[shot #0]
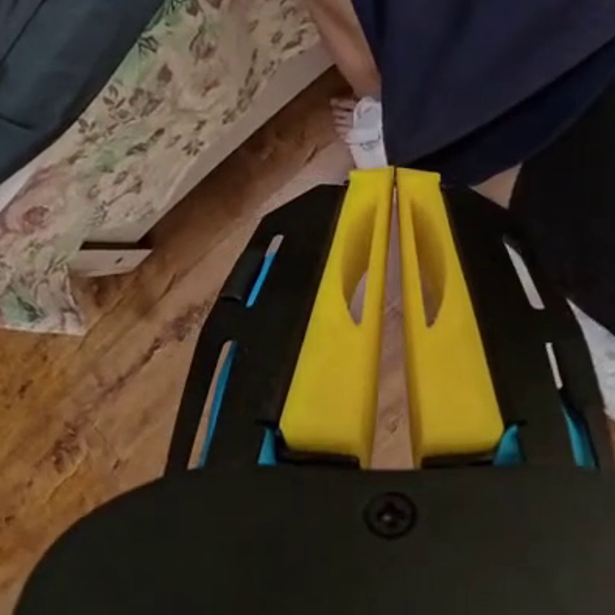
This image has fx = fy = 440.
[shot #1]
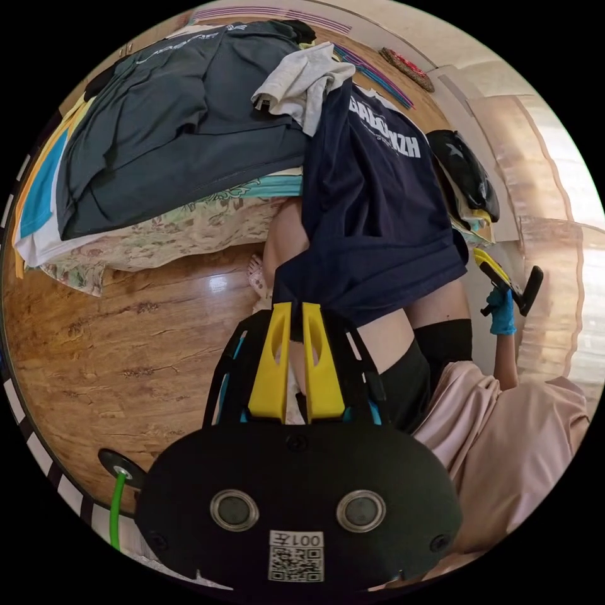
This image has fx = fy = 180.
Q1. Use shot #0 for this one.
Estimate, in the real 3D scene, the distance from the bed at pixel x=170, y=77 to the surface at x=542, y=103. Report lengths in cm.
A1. 35.3

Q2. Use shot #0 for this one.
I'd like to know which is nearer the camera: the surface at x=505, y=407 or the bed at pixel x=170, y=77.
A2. surface at x=505, y=407

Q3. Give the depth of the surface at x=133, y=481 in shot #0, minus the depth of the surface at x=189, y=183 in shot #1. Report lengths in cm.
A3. 91.1

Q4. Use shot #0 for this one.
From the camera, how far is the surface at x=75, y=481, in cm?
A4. 110.8

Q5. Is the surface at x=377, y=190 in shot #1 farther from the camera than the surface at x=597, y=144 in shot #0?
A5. yes

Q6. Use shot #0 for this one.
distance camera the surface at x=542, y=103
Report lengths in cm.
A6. 20.2

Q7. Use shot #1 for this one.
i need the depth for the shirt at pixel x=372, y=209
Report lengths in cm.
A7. 24.6

